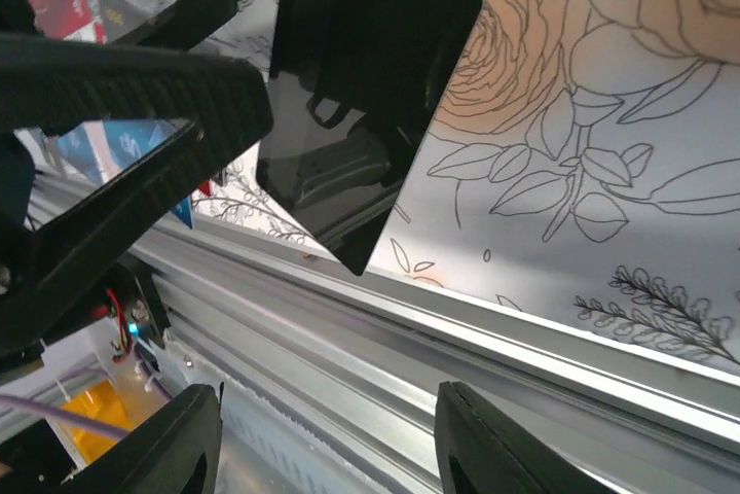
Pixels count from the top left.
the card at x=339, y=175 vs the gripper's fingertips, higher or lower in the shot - higher
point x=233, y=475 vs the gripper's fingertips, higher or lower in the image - lower
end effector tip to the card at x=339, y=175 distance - 2.5 in
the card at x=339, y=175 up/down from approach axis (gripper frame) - up by 1.4 in
